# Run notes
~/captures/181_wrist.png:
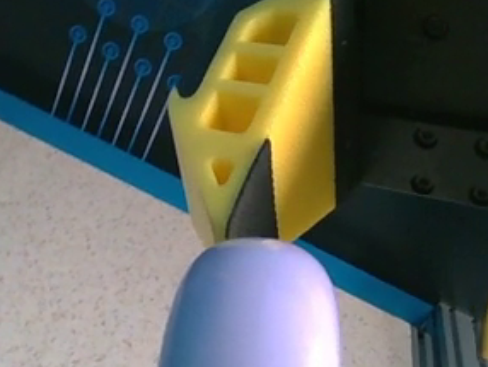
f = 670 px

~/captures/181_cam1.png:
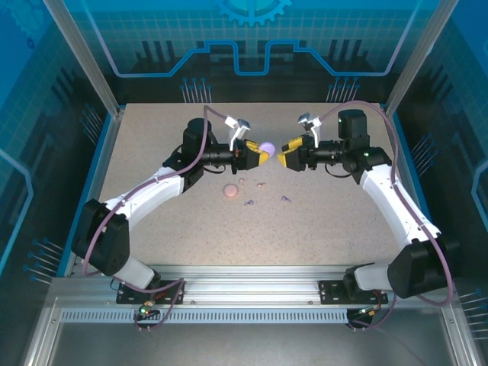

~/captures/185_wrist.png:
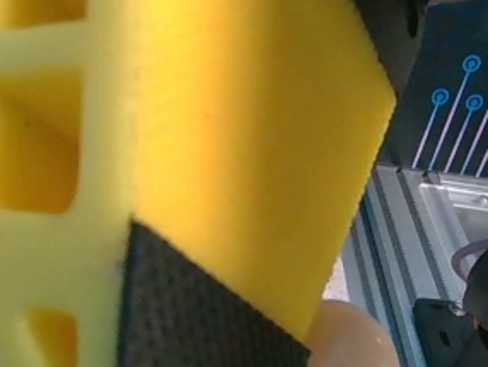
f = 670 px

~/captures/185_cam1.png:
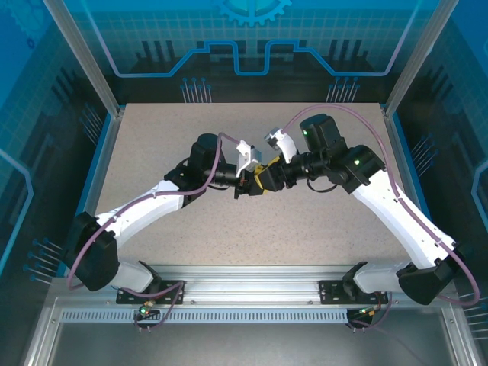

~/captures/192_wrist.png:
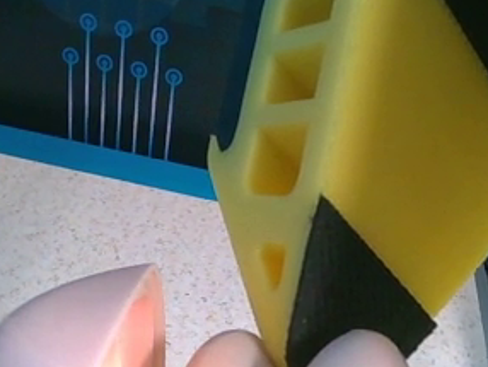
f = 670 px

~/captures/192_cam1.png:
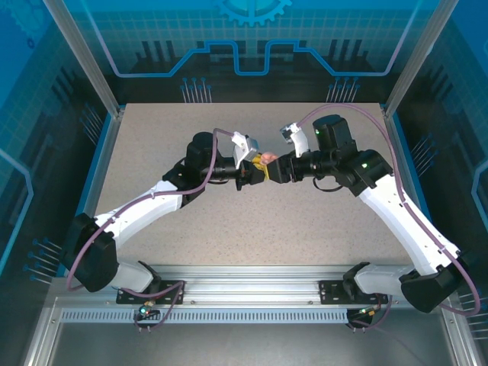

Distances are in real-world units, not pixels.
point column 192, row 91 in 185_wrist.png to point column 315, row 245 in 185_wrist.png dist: 2.3 centimetres
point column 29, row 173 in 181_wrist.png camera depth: 61.3 centimetres
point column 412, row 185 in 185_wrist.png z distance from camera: 69.9 centimetres
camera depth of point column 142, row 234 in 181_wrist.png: 61.0 centimetres
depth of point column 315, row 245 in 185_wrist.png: 6.2 centimetres
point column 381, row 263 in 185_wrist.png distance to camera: 59.1 centimetres
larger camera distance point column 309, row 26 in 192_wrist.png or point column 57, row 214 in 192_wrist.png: point column 57, row 214 in 192_wrist.png
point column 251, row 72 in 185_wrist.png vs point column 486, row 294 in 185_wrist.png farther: point column 486, row 294 in 185_wrist.png
